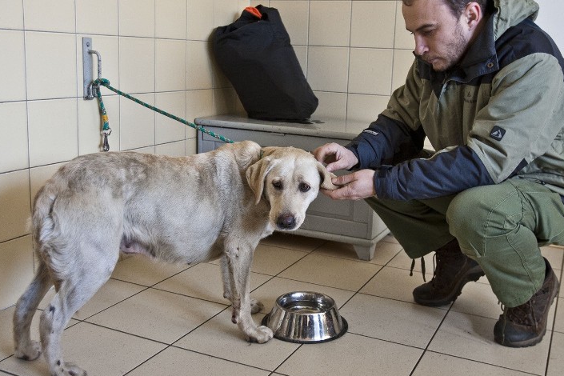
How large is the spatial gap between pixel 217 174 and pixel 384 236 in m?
1.55

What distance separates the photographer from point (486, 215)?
2133 millimetres

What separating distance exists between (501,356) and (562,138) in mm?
806

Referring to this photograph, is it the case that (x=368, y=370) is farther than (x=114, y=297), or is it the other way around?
(x=114, y=297)

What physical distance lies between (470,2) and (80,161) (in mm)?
1410

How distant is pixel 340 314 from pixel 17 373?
1206 mm

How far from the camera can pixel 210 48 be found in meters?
3.67

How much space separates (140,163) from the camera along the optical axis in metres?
2.14

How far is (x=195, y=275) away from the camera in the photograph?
3009mm

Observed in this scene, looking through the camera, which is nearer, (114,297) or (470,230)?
(470,230)

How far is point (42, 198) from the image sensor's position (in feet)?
6.49

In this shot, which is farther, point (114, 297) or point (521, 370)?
point (114, 297)

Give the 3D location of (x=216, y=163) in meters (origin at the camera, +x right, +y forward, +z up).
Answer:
(-0.23, 2.28, 0.09)

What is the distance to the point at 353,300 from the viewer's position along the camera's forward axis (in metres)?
2.76

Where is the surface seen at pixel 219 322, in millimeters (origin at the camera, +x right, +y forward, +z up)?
(-242, 2503, -521)

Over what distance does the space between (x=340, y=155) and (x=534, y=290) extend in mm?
853

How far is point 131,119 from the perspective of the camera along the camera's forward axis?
3098 mm

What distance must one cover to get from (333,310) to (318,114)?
180 cm

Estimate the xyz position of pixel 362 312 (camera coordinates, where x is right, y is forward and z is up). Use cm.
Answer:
(33, 263, -51)

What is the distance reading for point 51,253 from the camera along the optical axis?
195 centimetres

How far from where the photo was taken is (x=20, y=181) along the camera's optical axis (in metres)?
2.56
